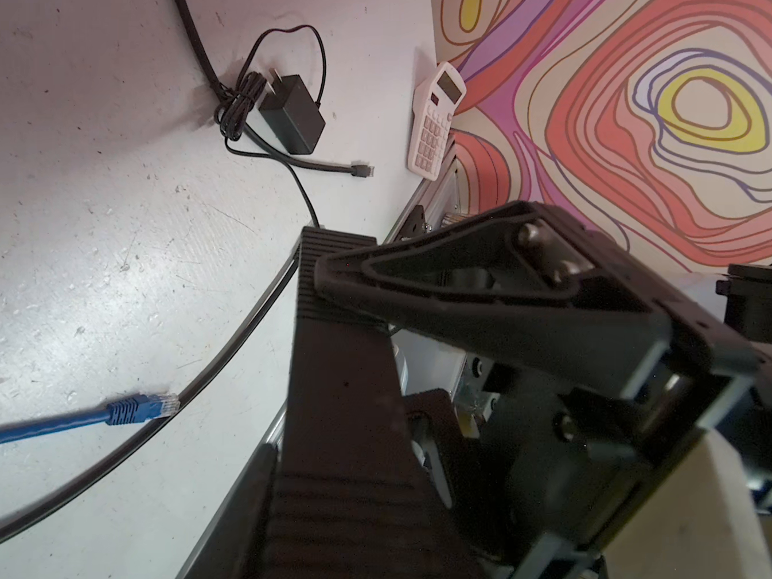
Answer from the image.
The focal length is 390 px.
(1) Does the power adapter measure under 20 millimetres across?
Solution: No.
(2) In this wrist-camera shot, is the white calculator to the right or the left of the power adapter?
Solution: Right.
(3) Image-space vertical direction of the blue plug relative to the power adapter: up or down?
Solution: Down.
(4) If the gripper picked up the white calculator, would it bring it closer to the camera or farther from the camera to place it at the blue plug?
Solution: Closer.
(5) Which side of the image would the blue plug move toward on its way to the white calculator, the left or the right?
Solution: Right.
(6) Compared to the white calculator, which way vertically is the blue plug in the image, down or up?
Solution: Down.
